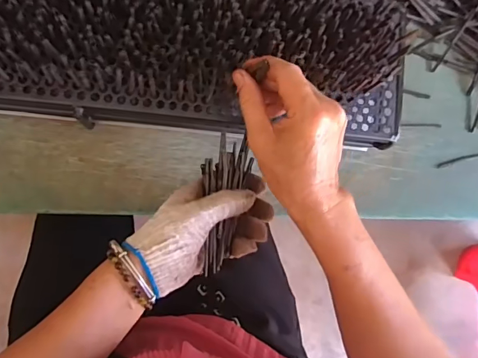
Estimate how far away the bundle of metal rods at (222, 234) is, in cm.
41.0
